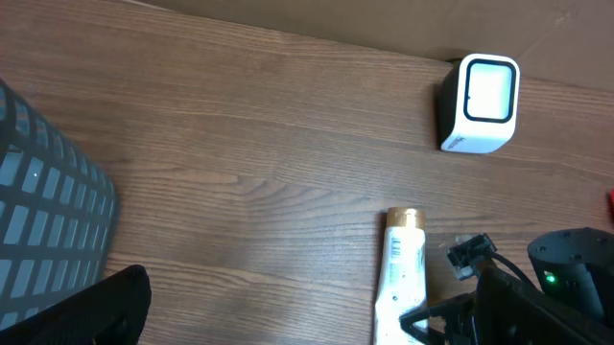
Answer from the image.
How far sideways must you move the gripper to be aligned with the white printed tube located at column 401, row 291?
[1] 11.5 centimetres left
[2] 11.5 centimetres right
[2]
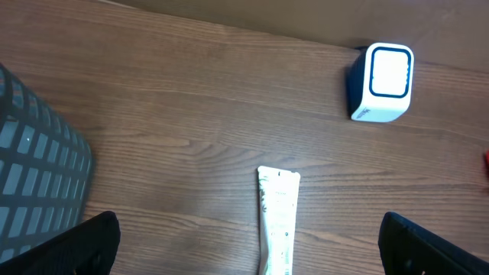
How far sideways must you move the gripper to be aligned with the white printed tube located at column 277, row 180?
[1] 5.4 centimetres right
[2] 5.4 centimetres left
[1]
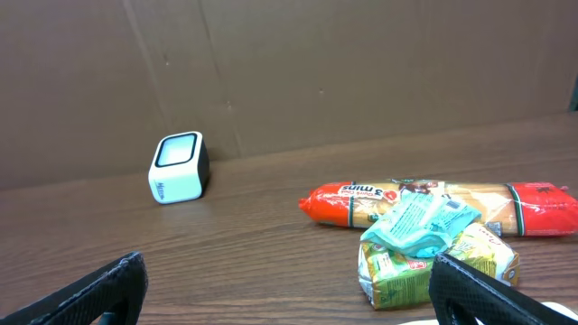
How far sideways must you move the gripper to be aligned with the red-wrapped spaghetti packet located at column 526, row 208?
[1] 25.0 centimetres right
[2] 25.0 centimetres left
[1]
